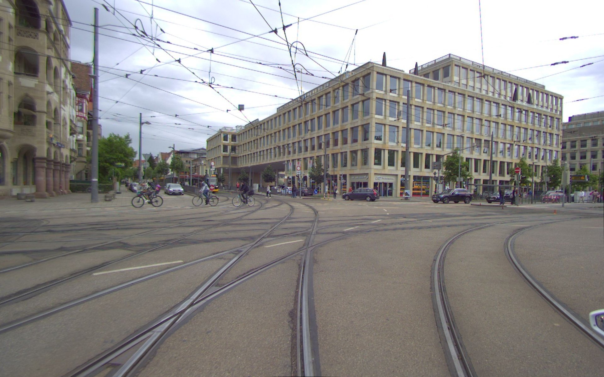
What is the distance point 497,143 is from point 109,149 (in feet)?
237

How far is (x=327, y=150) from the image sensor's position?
57.0 metres

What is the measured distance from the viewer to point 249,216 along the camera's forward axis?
14396 millimetres

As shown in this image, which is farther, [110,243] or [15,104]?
[15,104]

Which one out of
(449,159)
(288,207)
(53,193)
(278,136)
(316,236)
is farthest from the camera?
(278,136)

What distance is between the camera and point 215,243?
7.94m

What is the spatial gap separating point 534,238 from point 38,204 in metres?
25.0

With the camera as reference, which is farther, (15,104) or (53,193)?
(53,193)

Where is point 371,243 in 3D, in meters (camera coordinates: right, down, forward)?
(1.77, 1.34, 8.19)

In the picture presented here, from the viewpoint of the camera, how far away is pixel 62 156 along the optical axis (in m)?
31.0

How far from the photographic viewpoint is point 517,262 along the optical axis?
6.34 meters

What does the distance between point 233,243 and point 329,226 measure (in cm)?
443

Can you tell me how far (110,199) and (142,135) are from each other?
13.2 m

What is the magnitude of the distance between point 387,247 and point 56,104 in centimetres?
3367

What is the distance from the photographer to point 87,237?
849cm

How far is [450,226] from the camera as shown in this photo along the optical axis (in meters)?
12.2

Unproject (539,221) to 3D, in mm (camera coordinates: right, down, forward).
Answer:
(10951, 1384, 14424)

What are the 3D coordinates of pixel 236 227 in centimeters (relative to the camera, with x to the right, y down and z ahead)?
(-232, 121, 1051)

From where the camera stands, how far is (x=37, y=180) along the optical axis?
24.2 meters

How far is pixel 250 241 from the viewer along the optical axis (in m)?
8.16

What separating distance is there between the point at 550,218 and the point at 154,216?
19572mm

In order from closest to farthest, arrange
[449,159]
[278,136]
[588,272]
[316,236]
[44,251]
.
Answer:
[588,272] < [44,251] < [316,236] < [449,159] < [278,136]

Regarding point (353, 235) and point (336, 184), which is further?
point (336, 184)
